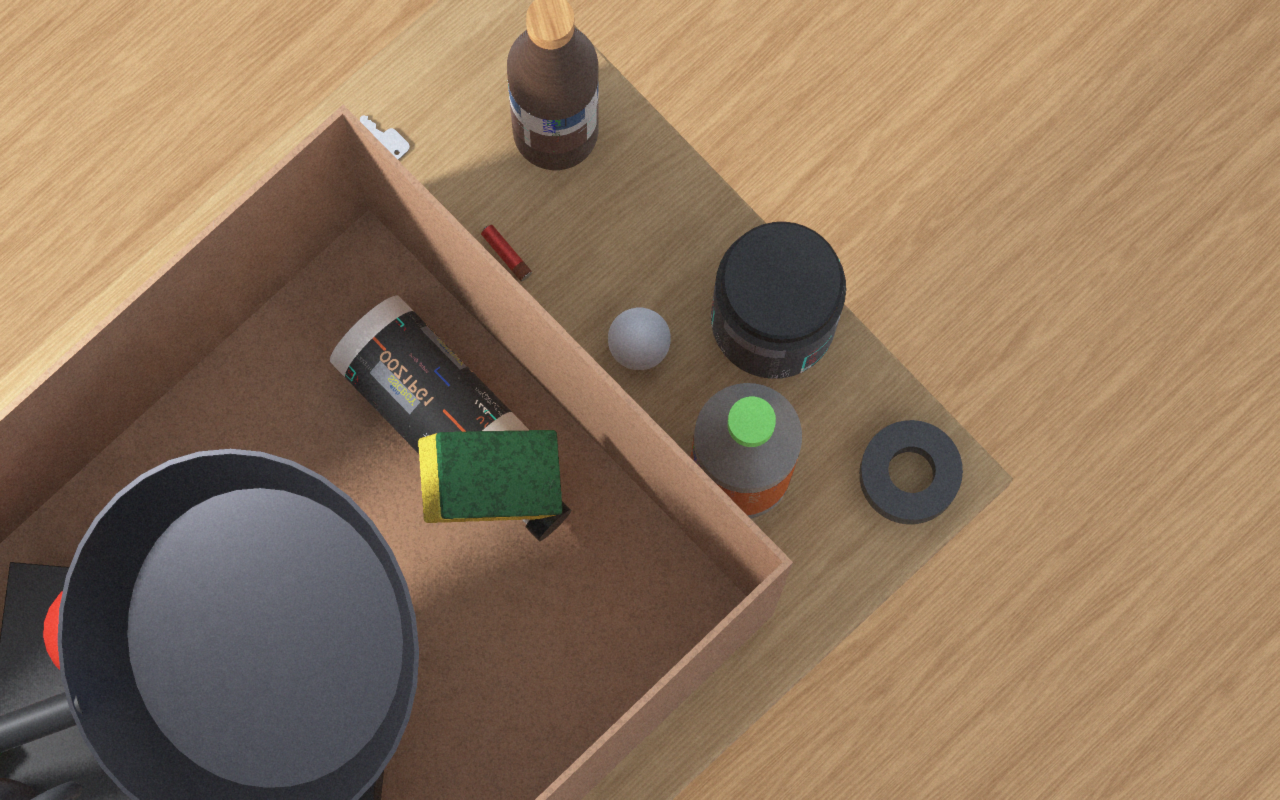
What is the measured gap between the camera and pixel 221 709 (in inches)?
74.67

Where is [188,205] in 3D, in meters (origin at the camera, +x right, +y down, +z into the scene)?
(-0.451, -0.194, 3.050)

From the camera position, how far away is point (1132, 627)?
2971 millimetres

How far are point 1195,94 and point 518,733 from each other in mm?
1344

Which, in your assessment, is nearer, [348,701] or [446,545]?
[348,701]

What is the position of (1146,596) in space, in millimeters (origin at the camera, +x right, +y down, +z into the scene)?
(494, 192, 2978)

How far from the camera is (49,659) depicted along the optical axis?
1984 millimetres

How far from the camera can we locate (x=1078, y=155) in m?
3.073

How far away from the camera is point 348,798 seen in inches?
72.11

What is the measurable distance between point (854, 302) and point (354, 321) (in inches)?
40.53

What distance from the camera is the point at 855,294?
119.66 inches

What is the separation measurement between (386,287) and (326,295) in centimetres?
4.2

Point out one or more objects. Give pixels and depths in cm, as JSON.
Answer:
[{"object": "bottle", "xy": [748, 445], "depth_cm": 192.5}]

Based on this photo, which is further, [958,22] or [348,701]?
[958,22]

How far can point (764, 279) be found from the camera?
1995 millimetres

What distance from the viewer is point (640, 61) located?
3.089 metres

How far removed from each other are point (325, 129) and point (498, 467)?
0.810 ft

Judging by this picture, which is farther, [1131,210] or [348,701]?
[1131,210]
